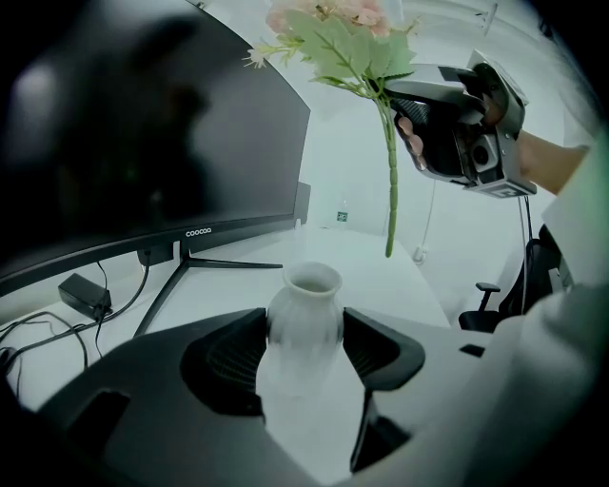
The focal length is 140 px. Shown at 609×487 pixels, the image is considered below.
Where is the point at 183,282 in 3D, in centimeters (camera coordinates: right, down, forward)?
(-22.3, 7.6, 21.2)

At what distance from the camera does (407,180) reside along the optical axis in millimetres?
786

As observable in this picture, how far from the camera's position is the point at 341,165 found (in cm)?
94.2

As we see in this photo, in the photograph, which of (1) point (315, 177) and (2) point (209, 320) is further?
(1) point (315, 177)

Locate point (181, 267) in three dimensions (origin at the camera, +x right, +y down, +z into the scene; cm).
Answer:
(-23.9, 5.0, 22.6)

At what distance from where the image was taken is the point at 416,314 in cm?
21.4

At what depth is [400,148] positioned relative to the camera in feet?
2.486

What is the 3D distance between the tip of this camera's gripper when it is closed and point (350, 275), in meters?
0.252

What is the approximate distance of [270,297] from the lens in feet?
0.760

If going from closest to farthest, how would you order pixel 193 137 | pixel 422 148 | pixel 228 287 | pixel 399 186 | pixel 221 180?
1. pixel 422 148
2. pixel 193 137
3. pixel 221 180
4. pixel 228 287
5. pixel 399 186

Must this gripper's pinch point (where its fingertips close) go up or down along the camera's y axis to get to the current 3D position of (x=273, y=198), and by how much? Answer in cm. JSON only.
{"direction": "up", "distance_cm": 16.2}

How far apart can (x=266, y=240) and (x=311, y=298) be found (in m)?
0.449

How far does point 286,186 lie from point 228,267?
0.834ft

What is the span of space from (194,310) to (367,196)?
3.433 feet

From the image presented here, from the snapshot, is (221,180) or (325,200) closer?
(221,180)

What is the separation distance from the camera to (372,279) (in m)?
0.331

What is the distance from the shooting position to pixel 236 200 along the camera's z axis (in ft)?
0.807

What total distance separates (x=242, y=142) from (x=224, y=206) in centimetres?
11.9

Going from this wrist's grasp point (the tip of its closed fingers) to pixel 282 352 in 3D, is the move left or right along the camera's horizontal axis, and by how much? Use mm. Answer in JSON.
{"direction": "left", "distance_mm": 23}

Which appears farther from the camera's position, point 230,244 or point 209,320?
point 230,244

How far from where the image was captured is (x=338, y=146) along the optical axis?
913mm

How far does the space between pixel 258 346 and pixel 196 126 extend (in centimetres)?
25.9

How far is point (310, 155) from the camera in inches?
31.63

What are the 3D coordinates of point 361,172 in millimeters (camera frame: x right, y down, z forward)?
(390, -482, 902)

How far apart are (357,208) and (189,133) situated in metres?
0.988

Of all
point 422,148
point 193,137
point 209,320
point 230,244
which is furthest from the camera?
point 230,244

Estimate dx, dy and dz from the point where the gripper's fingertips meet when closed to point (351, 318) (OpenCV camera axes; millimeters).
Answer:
(20, -7, -31)
